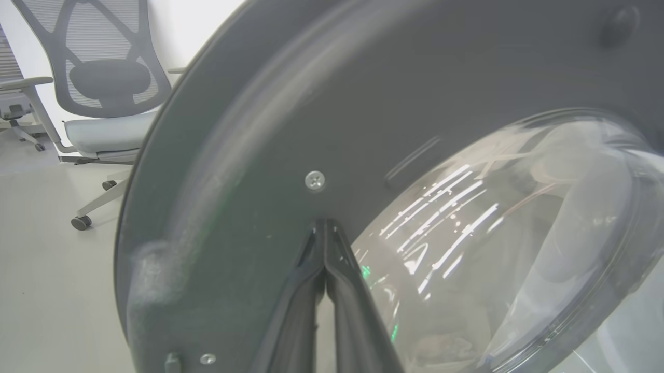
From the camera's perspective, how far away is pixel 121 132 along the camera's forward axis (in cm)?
81.5

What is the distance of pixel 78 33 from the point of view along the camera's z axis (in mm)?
853

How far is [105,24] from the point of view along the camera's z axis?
910 millimetres

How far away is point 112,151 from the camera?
819 mm

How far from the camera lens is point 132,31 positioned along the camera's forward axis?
98.5cm

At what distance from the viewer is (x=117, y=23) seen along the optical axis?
37.10 inches

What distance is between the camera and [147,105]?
1053mm
